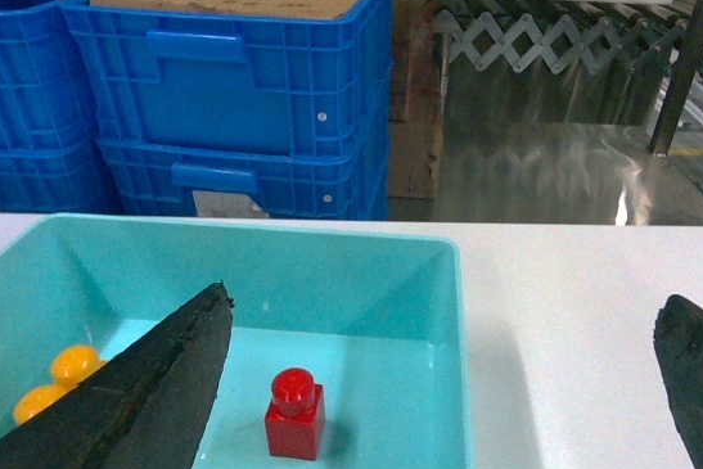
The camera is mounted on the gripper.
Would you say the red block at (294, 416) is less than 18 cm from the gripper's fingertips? no
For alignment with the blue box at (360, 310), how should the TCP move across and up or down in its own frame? left: 4.1 cm, down: 21.6 cm
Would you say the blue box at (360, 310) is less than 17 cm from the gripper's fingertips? no
